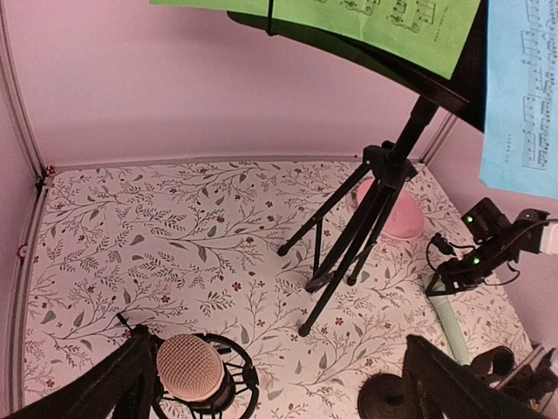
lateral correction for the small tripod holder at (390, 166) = right
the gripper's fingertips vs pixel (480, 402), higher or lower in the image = higher
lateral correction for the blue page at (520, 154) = right
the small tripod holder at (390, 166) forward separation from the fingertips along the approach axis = 0.226 meters
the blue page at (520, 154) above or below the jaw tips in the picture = above
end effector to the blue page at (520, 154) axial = 0.109 meters
